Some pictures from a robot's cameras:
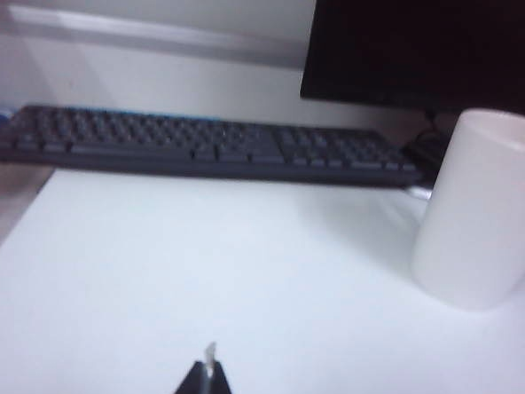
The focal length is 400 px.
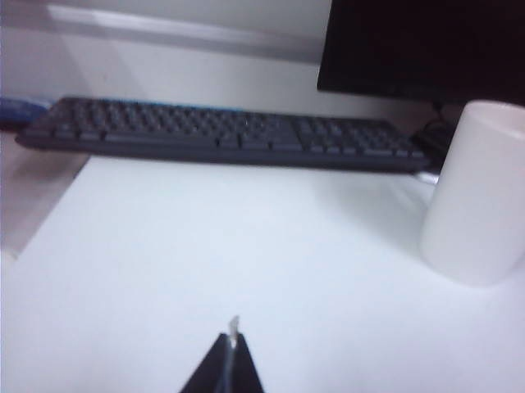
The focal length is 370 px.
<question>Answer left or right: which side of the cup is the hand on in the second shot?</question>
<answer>left</answer>
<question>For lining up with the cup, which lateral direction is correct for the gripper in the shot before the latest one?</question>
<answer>right</answer>
